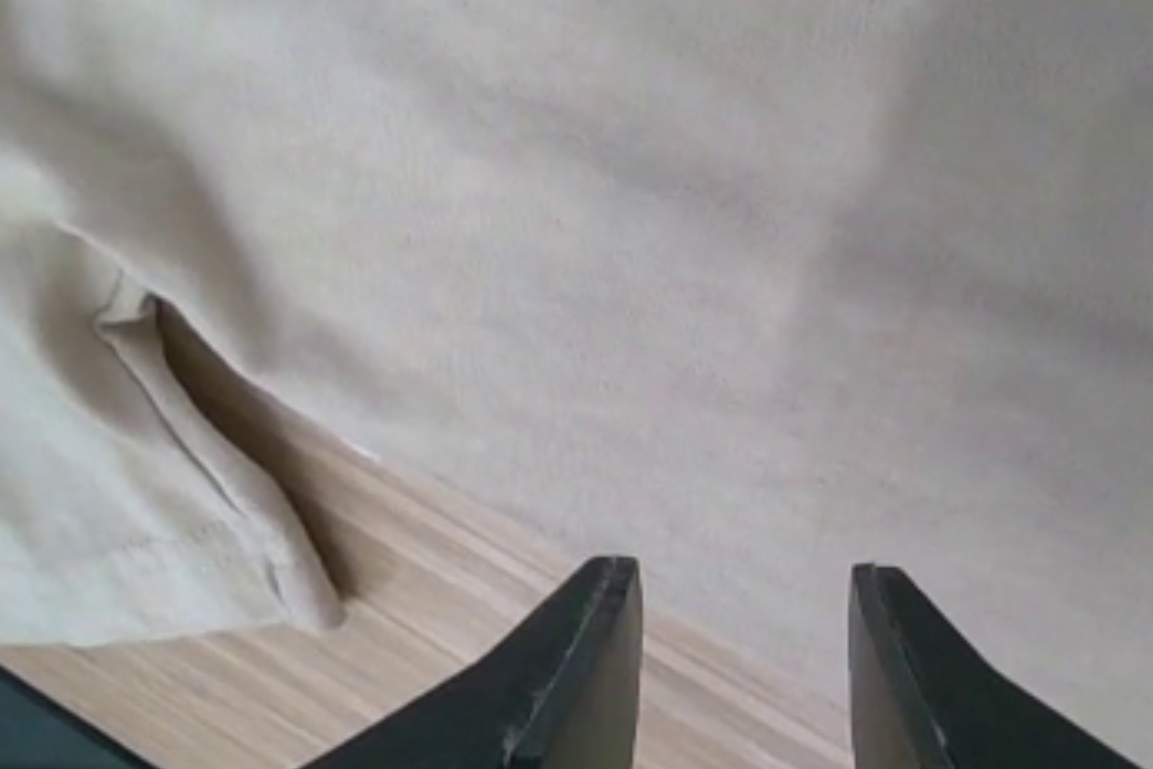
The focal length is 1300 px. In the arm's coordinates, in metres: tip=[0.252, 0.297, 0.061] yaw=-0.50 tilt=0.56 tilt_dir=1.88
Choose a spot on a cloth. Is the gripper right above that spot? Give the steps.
Cloth: at (1141, 134)
Where the gripper would land: (877, 414)
Offset right in the picture ≈ 0.031 m
Offset up in the picture ≈ 0.045 m
Picture right, in the arm's axes = (cos(yaw), sin(yaw)) = (cos(-0.50), sin(-0.50)) = (0.878, -0.479)
Picture up, in the arm's axes = (-sin(yaw), cos(yaw)) = (0.479, 0.878)
Move = offset right × picture right + offset up × picture up = 0.031 × (0.878, -0.479) + 0.045 × (0.479, 0.878) = (0.049, 0.025) m
Target = tip + move = (0.252, 0.297) + (0.049, 0.025) = (0.301, 0.322) m
Distance to move = √(0.049² + 0.025²) = 0.055 m
Lined up (within 0.02 m)? 0.055 ≥ 0.02, so no
